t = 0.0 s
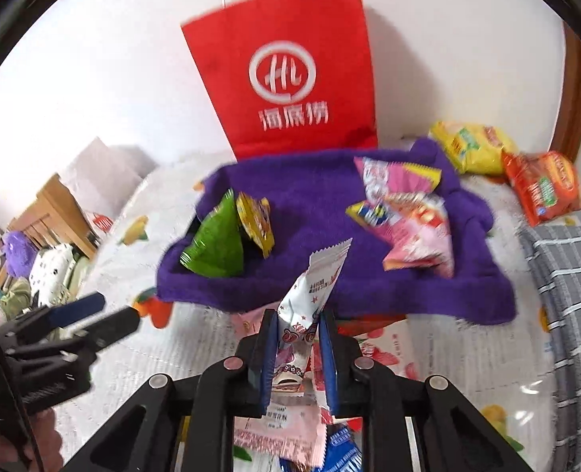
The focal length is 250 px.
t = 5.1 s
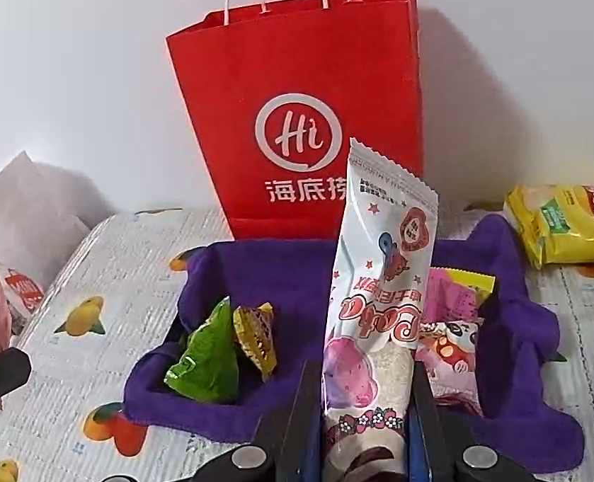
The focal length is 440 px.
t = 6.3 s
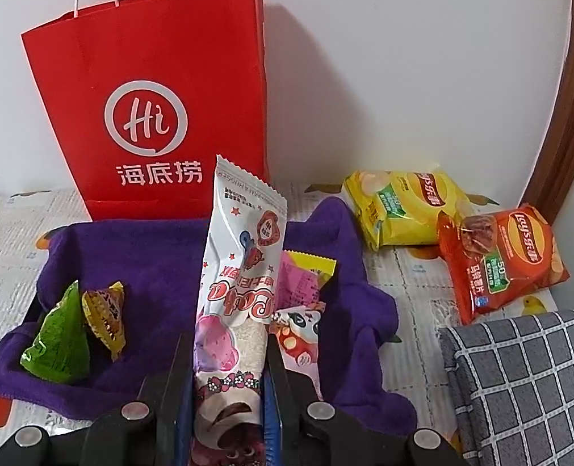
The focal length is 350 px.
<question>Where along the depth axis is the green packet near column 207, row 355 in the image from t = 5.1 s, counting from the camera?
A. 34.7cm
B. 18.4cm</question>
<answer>A</answer>
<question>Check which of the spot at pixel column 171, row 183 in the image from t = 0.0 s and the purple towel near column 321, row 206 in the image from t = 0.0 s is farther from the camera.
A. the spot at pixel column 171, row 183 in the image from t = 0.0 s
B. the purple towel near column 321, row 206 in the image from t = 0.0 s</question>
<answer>A</answer>
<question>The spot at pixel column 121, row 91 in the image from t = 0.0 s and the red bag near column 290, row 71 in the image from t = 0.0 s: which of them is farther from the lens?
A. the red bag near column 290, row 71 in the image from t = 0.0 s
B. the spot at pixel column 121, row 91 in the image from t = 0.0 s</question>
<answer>B</answer>
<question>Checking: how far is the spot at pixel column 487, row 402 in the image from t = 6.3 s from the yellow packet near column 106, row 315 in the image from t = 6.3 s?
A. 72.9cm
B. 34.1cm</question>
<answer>B</answer>
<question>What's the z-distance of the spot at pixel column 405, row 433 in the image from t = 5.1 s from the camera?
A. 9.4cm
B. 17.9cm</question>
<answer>A</answer>
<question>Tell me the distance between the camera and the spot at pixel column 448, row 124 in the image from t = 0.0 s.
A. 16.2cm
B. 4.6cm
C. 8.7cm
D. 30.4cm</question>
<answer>D</answer>
